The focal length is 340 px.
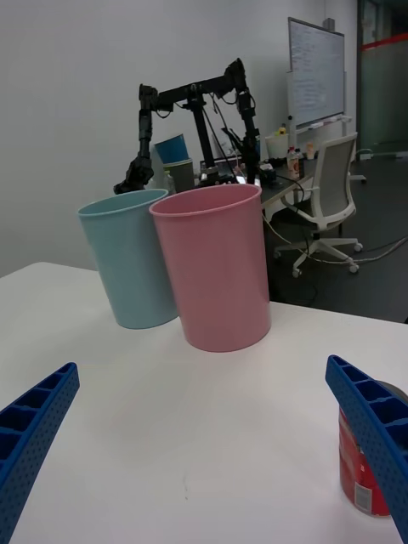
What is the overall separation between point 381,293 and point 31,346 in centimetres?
211.3

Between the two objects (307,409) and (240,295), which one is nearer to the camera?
(307,409)

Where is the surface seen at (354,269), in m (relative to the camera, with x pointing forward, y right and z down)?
(2.423, 1.115, -0.039)

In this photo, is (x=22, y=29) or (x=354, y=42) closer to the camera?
(x=22, y=29)

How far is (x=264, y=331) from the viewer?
52.6 cm

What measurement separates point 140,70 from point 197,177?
751 millimetres

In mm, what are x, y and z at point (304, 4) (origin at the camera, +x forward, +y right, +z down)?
(3824, 1203, -3135)

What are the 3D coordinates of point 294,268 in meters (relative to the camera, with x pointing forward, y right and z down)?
(2.529, 0.708, -0.047)

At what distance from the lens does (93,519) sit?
0.313m

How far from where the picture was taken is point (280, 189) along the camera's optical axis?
6.434 ft

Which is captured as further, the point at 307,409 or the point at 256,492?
the point at 307,409

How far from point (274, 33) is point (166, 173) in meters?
2.326

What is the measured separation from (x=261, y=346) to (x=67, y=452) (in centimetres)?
29.4

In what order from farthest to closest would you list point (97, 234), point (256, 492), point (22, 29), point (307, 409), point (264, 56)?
point (264, 56) → point (22, 29) → point (97, 234) → point (307, 409) → point (256, 492)

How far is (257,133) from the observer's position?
3.606 feet

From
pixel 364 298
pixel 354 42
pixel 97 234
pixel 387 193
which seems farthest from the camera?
pixel 354 42

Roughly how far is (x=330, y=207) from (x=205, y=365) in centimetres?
220.7

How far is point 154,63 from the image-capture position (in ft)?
6.811

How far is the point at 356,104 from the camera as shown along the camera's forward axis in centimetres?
612.1

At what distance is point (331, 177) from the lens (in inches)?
90.26

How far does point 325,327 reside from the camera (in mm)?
521

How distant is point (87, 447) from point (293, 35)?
11.997 feet

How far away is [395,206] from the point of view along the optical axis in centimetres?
357.9
